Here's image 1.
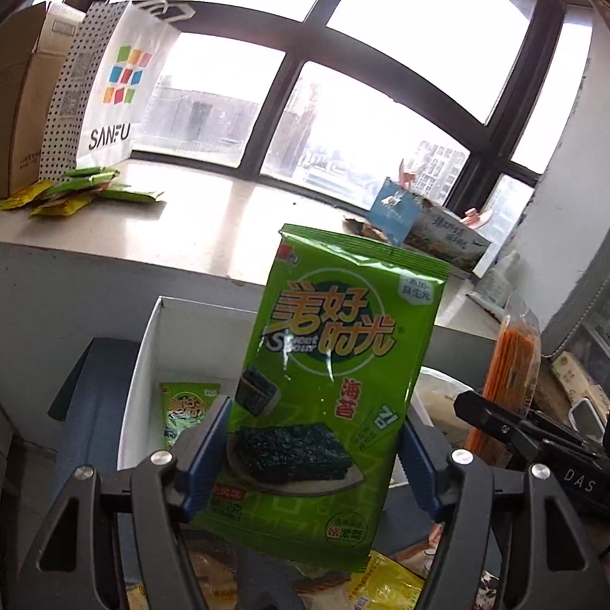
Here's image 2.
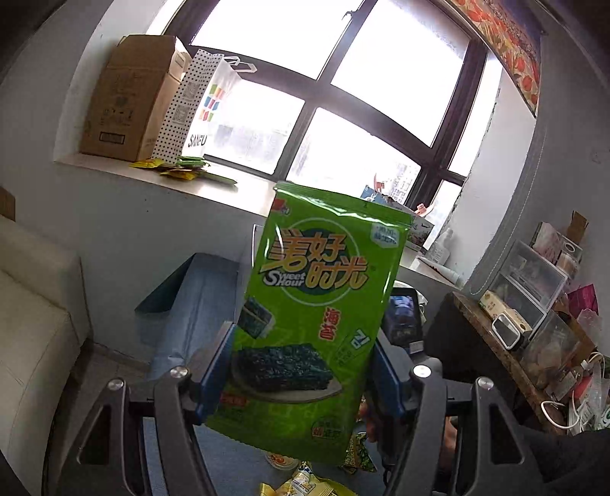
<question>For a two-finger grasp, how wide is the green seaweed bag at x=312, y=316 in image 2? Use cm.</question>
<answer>6.7 centimetres.</answer>
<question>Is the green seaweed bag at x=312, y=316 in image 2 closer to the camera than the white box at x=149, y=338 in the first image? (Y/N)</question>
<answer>Y.</answer>
